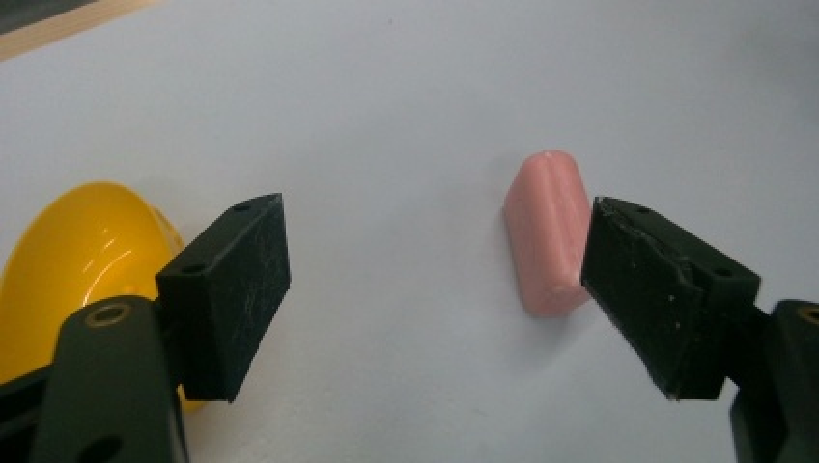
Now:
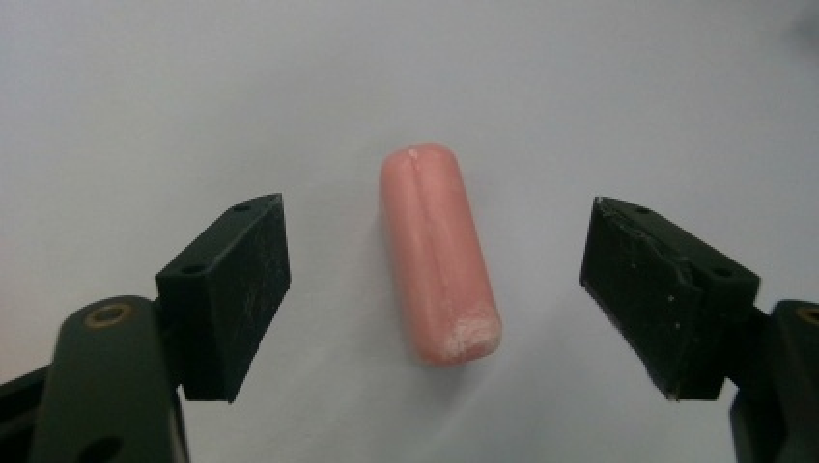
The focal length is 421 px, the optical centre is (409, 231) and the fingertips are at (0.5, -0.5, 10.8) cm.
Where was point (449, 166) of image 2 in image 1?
[571, 166]
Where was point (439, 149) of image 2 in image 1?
[564, 155]
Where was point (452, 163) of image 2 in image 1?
[574, 164]
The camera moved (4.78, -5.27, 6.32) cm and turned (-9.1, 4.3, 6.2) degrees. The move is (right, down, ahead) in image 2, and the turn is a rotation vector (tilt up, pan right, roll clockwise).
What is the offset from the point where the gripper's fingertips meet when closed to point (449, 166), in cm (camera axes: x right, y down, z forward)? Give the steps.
Match in image 1: (571, 166)
Lens distortion: small
Corrected for the turn = (571, 166) rotated by (9.1, -4.3, -6.2) degrees = (530, 82)
Parallax in y = 82 - 166 = -84 px
Pixels from centre = 82 - 231 = -149 px
Depth = (focal length * move down - pixels from centre * move ahead) / parallax = (421 * (-5.27) - (-149) * 6.32) / (-84) = (-2218.67 - (-941.68)) / (-84) = -1276.99 / (-84) = 15.2 cm
Right of the camera = (x - centre x) * depth / focal length = (449 - 409) * 15.2 / 421 = 1.4 cm
Down from the camera = (y - centre y) * depth / focal length = (166 - 231) * 15.2 / 421 = -2.3 cm
From the fingertips = (right, down, depth) - fingertips = (1.4, -2.3, 15.2) - (0.5, -0.5, 10.8) = (0.9, -1.8, 4.4) cm
Is that point where the fingertips would close? no
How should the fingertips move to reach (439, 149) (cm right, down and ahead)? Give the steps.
Match in image 1: (564, 155)
Lens distortion: small
Corrected for the turn = (564, 155) rotated by (9.1, -4.3, -6.2) degrees = (522, 71)
Parallax in x = 522 - 439 = 83 px
Pixels from centre = 522 - 409 = 113 px
Depth = (focal length * move right - pixels from centre * move ahead) / parallax = (421 * 4.78 - 113 * 6.32) / 83 = (2012.38 - 714.16) / 83 = 1298.22 / 83 = 15.6 cm
Right of the camera = (x - centre x) * depth / focal length = (439 - 409) * 15.6 / 421 = 1.1 cm
Down from the camera = (y - centre y) * depth / focal length = (149 - 231) * 15.6 / 421 = -3.0 cm
From the fingertips = (right, down, depth) - fingertips = (1.1, -3.0, 15.6) - (0.5, -0.5, 10.8) = (0.6, -2.5, 4.8) cm
Is that point where the fingertips would close? no
